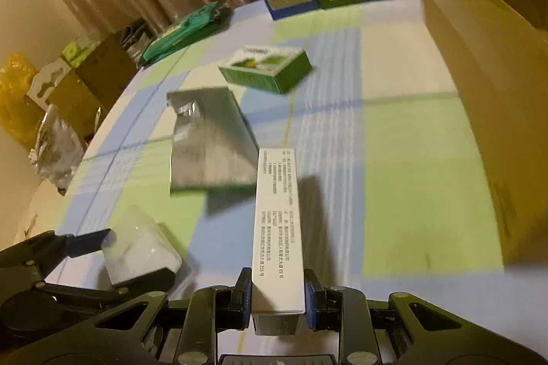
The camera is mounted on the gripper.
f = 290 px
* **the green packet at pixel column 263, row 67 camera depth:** 0.30 metres.
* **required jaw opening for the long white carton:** 0.02 metres.
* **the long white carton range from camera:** 0.12 metres.
